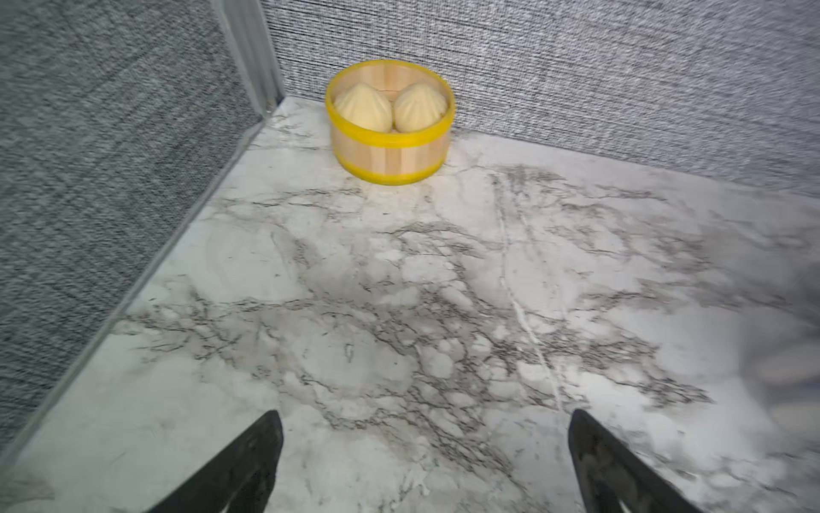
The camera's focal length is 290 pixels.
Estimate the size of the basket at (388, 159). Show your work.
Real span ≈ 15.7 cm
Edges: (390, 60), (390, 184)
Apparent span = 184 − 60 = 124 px
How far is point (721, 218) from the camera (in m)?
0.395
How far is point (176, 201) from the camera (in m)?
0.314
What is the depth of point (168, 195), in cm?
31.6
